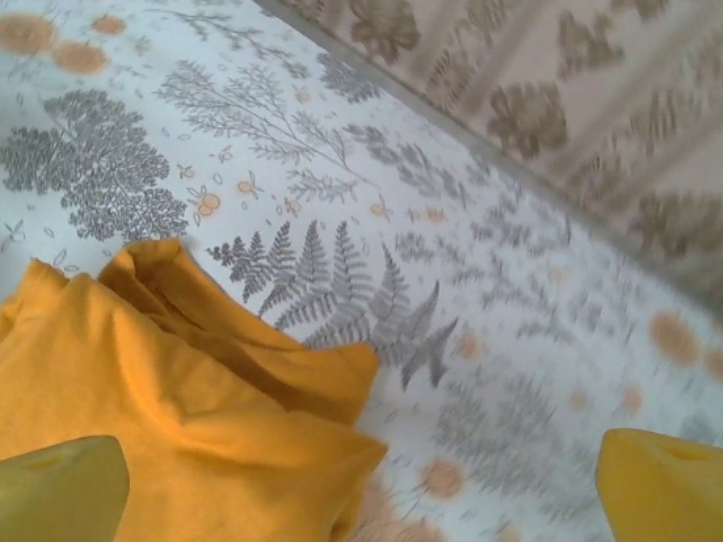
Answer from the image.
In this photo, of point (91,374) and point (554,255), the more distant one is point (554,255).
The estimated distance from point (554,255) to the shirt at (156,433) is 28.9 cm.
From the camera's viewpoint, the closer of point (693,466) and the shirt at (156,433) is point (693,466).
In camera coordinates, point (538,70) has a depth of 37.0 cm.
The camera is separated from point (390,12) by 40.2 cm.
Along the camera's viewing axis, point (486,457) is 29.1 cm out.
